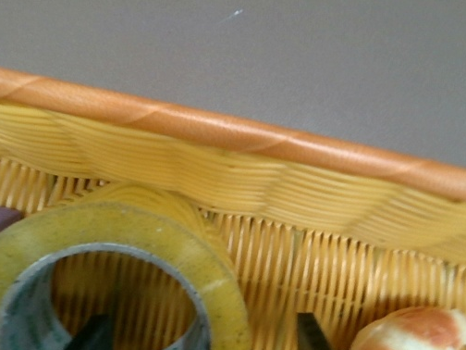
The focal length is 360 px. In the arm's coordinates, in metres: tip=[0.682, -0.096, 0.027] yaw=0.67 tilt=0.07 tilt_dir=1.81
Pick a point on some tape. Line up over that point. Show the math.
Tape: at (6, 330)
Where the gripper would land: (204, 322)
Gap right in the picture ≈ -0.074 m
Gap up in the picture ≈ 0.010 m, after correcting for the viewing angle (in raw pixels, the point is below the landing spot)
Picture right, in the arm's axes = (cos(yaw), sin(yaw)) = (cos(0.67), sin(0.67)) = (0.784, 0.621)
Picture up, in the arm's axes = (-sin(yaw), cos(yaw)) = (-0.621, 0.784)
Move = gap right × picture right + gap up × picture up = -0.074 × (0.784, 0.621) + 0.010 × (-0.621, 0.784) = (-0.064, -0.038) m
Goal = tip + move = (0.682, -0.096) + (-0.064, -0.038) = (0.618, -0.134) m
Distance to move = √((-0.064)² + (-0.038)²) = 0.074 m
Lined up before moving (within 0.02 m)? 0.074 ≥ 0.02, so no
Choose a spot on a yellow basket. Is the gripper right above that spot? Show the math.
Yellow basket: at (348, 232)
Where the gripper would land: (204, 322)
Gap right in the picture ≈ 0.075 m
Gap up in the picture ≈ 0.036 m
Picture right, in the arm's axes = (cos(yaw), sin(yaw)) = (cos(0.67), sin(0.67)) = (0.784, 0.621)
Picture up, in the arm's axes = (-sin(yaw), cos(yaw)) = (-0.621, 0.784)
Move = gap right × picture right + gap up × picture up = 0.075 × (0.784, 0.621) + 0.036 × (-0.621, 0.784) = (0.036, 0.075) m
Goal = tip + move = (0.682, -0.096) + (0.036, 0.075) = (0.718, -0.021) m
Distance to move = √(0.036² + 0.075²) = 0.083 m
Lined up (within 0.02 m)? 0.083 ≥ 0.02, so no
